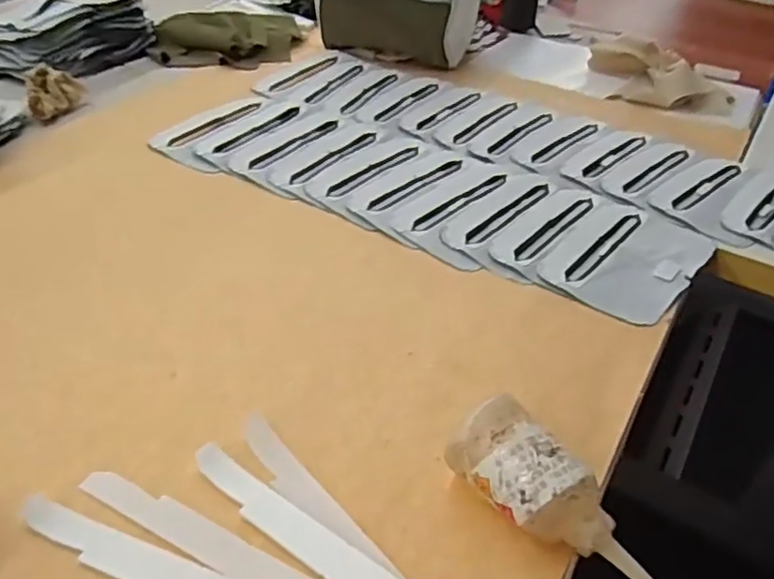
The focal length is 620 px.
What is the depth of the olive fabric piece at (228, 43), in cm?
101.4
